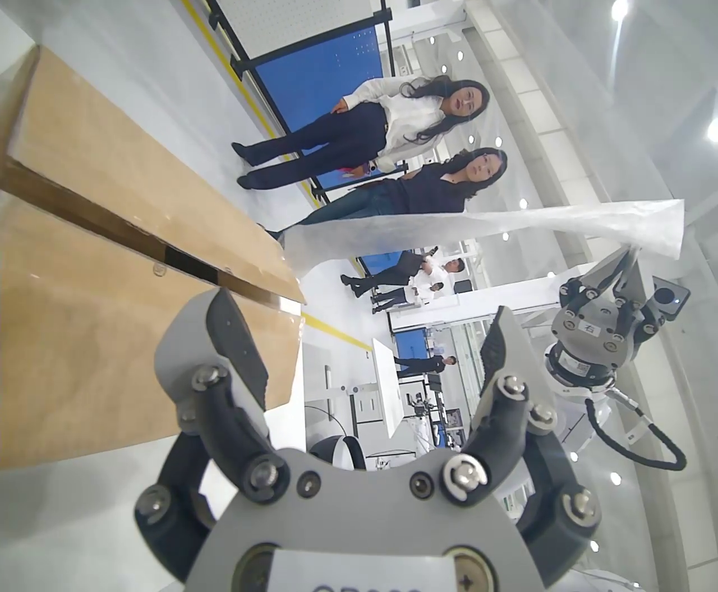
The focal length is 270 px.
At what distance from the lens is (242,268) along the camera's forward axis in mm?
273

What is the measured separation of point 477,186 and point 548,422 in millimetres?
1730

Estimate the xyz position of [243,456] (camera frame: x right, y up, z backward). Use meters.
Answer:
(-0.030, -0.040, -0.064)

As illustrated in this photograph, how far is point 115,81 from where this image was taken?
95.7 centimetres

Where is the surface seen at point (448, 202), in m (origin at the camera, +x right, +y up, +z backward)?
(0.496, 0.554, -1.568)

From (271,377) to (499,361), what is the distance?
0.284m

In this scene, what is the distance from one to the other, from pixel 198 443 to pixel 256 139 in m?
2.472

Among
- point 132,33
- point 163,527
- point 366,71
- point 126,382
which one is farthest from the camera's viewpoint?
point 366,71

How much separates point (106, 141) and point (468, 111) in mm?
1775

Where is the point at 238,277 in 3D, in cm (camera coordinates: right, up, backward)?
(-12.2, 1.9, -25.8)

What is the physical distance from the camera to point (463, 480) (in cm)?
5.6

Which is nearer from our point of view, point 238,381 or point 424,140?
point 238,381

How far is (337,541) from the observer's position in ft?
0.162

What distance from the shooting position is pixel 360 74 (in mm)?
2065

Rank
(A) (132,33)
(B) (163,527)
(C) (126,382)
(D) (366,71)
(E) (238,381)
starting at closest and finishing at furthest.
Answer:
(B) (163,527) → (E) (238,381) → (C) (126,382) → (A) (132,33) → (D) (366,71)

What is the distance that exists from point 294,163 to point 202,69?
2.531 feet

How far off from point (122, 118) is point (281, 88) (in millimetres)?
2458

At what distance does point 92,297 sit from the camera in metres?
0.139

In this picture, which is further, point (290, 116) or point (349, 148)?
point (290, 116)

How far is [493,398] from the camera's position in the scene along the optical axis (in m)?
0.076

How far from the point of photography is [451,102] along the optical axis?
144.9cm

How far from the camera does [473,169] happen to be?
149.0 cm
